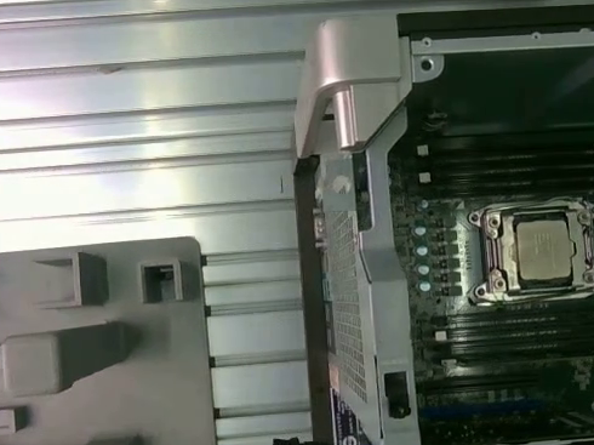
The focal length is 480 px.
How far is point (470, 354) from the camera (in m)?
0.36
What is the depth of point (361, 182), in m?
0.23
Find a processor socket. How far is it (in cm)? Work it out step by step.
Pixel: (537, 244)
Opposite edges: (533, 203), (539, 298)
Size in the image = √((539 - 533)² + (298 - 203)²) = 95 px
True size ≈ 7.2 cm
Distance = focal length × true size / size in the image = 480 × 7.2 / 95 = 36.4 cm
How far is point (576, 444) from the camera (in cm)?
28.8
